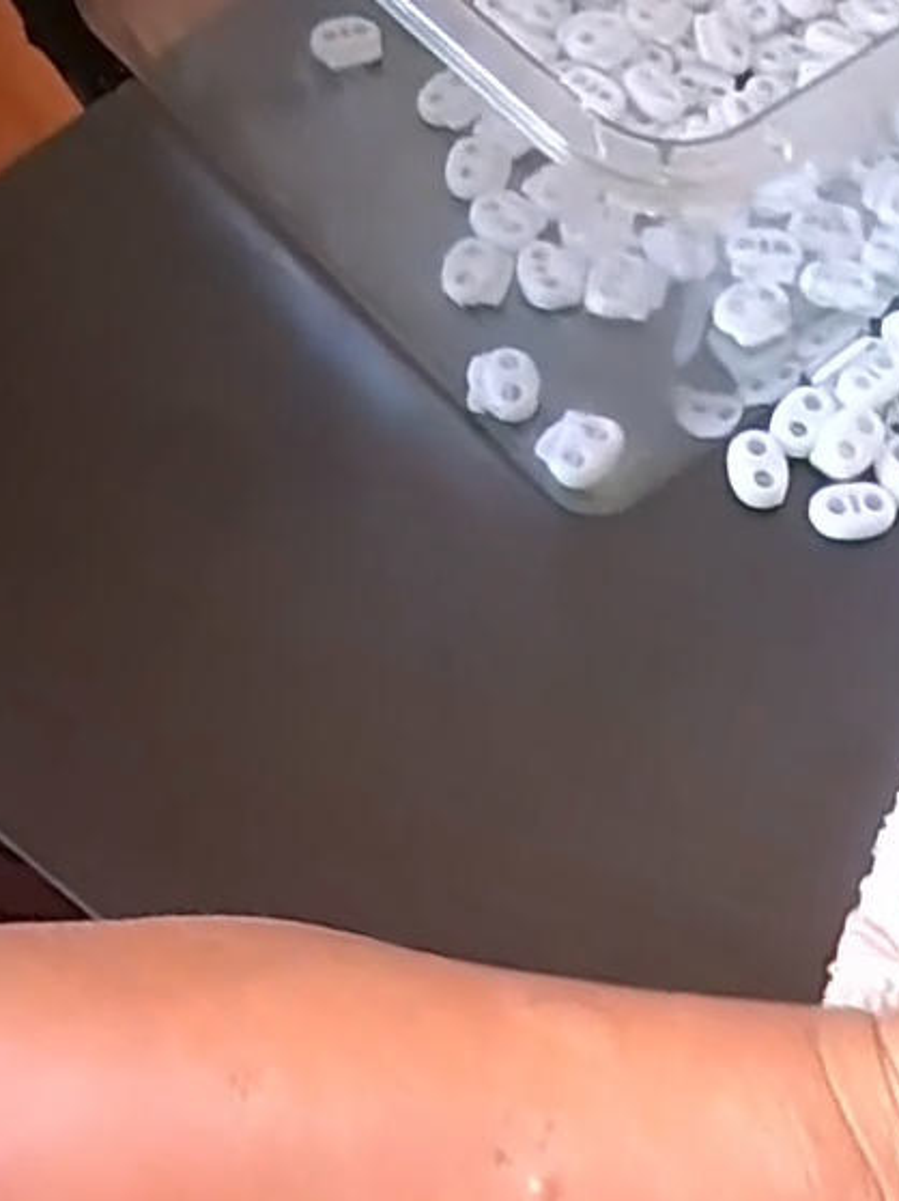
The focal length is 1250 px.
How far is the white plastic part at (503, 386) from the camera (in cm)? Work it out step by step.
Edges: (503, 347), (503, 423)
True size ≈ 2.0 cm
Size in the image = 423 - 347 = 76 px
Distance from the camera = focal length * true size / size in the image = 1250 * 2.0 / 76 = 32.9 cm
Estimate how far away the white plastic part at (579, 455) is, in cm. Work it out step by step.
Edges: (553, 480), (618, 424)
True size ≈ 2.3 cm
Size in the image = sqrt((618 - 553)^2 + (480 - 424)^2) = 86 px
Distance from the camera = focal length * true size / size in the image = 1250 * 2.3 / 86 = 33.4 cm
